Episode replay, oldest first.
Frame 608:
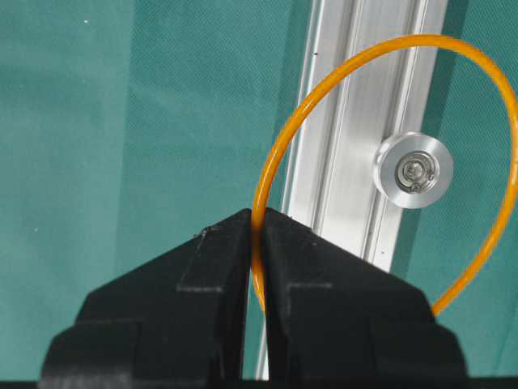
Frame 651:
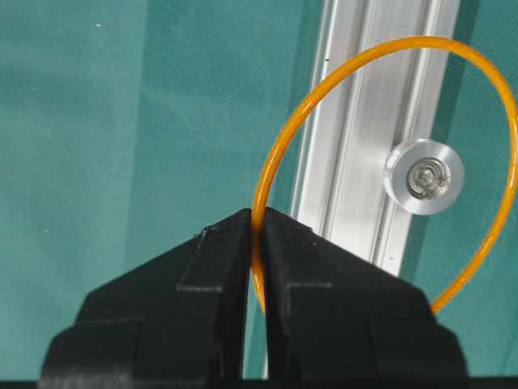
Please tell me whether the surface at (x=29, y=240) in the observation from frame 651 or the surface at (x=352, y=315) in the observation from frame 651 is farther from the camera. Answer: the surface at (x=29, y=240) in the observation from frame 651
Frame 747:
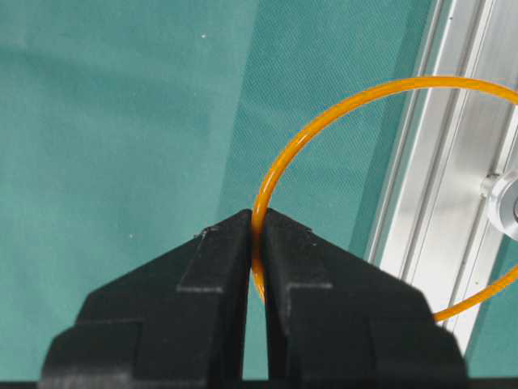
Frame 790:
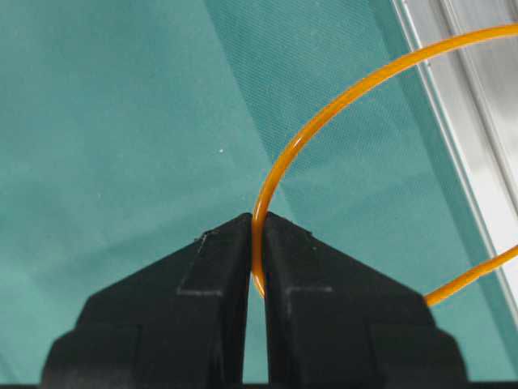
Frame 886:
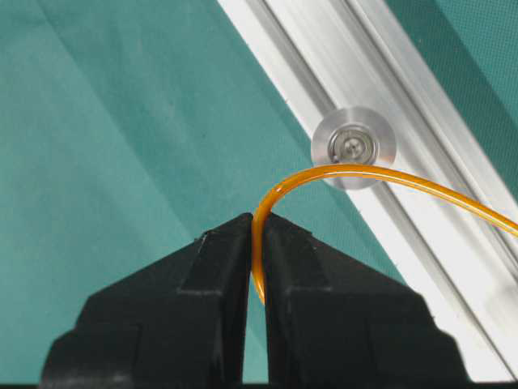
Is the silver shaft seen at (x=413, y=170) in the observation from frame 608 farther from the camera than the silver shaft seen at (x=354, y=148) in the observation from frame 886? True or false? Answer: true
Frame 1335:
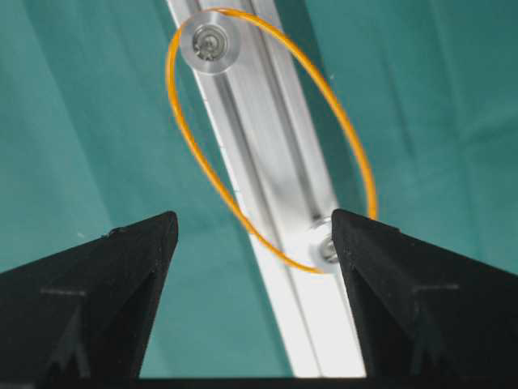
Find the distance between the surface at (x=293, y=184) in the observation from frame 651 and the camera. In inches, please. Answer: 11.3 inches
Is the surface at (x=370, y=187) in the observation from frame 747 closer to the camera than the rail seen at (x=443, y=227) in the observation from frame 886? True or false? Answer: false
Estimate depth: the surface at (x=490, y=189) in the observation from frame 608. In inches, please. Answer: 11.7 inches
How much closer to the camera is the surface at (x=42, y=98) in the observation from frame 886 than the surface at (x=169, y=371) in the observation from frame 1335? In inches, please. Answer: 4.6 inches
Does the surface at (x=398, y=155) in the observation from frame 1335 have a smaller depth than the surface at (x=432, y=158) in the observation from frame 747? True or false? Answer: false
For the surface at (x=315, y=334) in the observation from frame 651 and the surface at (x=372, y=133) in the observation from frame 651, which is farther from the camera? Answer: the surface at (x=372, y=133) in the observation from frame 651
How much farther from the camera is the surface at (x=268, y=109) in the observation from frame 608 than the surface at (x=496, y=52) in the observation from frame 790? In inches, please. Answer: 2.0 inches
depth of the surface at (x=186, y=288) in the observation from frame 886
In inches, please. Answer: 3.4 inches
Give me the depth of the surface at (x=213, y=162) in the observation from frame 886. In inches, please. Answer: 10.5 inches
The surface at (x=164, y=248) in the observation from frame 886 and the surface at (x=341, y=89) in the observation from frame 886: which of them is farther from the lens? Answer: the surface at (x=164, y=248) in the observation from frame 886
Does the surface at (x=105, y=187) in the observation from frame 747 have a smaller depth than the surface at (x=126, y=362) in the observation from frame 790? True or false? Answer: false
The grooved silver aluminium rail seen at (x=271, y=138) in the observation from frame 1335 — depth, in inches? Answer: 12.6 inches
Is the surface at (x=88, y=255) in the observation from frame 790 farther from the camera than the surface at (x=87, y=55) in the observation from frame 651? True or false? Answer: true
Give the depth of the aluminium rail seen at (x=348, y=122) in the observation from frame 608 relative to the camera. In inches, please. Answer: 9.9 inches
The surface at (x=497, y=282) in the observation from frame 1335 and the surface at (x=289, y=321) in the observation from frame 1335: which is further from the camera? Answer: the surface at (x=289, y=321) in the observation from frame 1335
